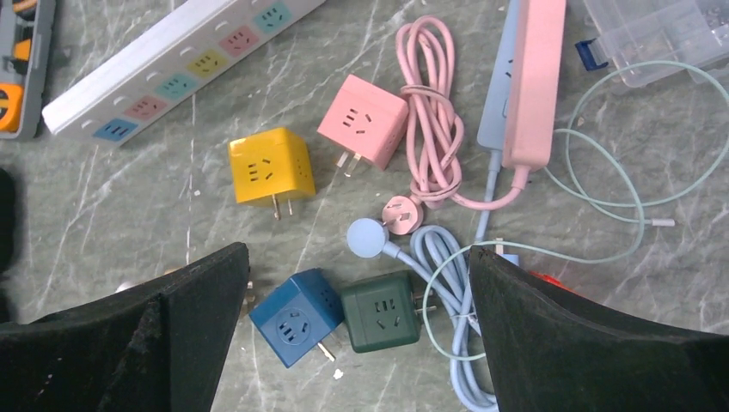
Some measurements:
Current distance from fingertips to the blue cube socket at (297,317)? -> About 7.6 inches
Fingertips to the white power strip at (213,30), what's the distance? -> About 12.0 inches
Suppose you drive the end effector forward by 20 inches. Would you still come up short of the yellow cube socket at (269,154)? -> No
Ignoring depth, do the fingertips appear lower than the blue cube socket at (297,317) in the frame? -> No
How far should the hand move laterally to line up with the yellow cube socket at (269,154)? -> Left 3.4 inches
